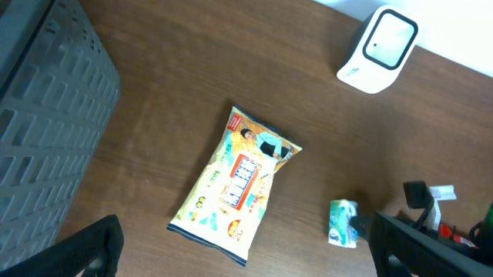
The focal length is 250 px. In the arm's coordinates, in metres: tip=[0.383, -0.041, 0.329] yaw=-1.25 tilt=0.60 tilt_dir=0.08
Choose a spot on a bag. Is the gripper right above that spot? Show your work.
Bag: pixel (219, 215)
Where the gripper would land: (214, 183)
Gap right in the picture ~ 0.009 m
Gap up in the picture ~ -0.049 m
Picture right, in the arm's axes = (cos(yaw), sin(yaw)) = (cos(-1.25), sin(-1.25)) = (0.315, -0.949)
Picture up, in the arm's axes = (-sin(yaw), cos(yaw)) = (0.949, 0.315)
Move = gap right * picture right + gap up * picture up = 0.009 * (0.315, -0.949) + (-0.049) * (0.949, 0.315) = (-0.044, -0.024) m
Goal = tip + move = (0.383, -0.041) + (-0.044, -0.024) = (0.339, -0.065) m
Length of the move = sqrt((-0.044)**2 + (-0.024)**2) = 0.050 m
Lined up (within 0.02 m)? 0.050 >= 0.02, so no
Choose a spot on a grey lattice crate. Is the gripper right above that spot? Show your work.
Grey lattice crate: pixel (60, 87)
Where the gripper would land: (214, 183)
Gap right in the picture ~ -0.151 m
Gap up in the picture ~ 0.097 m
Picture right, in the arm's axes = (cos(yaw), sin(yaw)) = (cos(-1.25), sin(-1.25)) = (0.315, -0.949)
Picture up, in the arm's axes = (-sin(yaw), cos(yaw)) = (0.949, 0.315)
Move = gap right * picture right + gap up * picture up = -0.151 * (0.315, -0.949) + 0.097 * (0.949, 0.315) = (0.044, 0.174) m
Goal = tip + move = (0.383, -0.041) + (0.044, 0.174) = (0.427, 0.133) m
Length of the move = sqrt(0.044**2 + 0.174**2) = 0.179 m
Lined up (within 0.02 m)? 0.179 >= 0.02, so no
